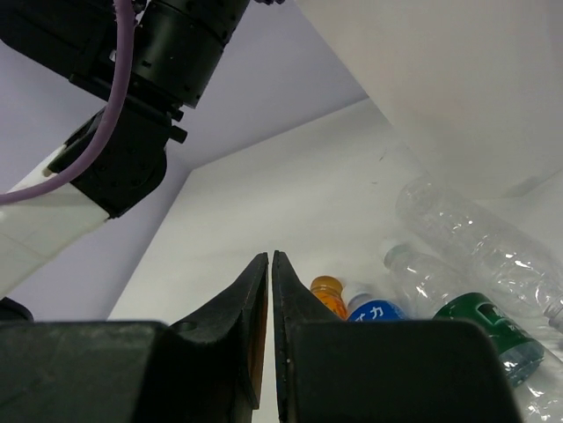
Prompt: How much is the distance from the point at (32, 265) to the point at (398, 215) (inches)? Format: JSON
Response: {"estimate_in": 15.5}

Prompt: How far away from the viewer does the point at (32, 265) sit (inches)? Format: JSON
Response: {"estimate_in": 10.5}

Prompt: Need the closer of the point at (380, 18) and the point at (467, 260) to the camera. Format: JSON
Response: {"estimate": "point at (380, 18)"}

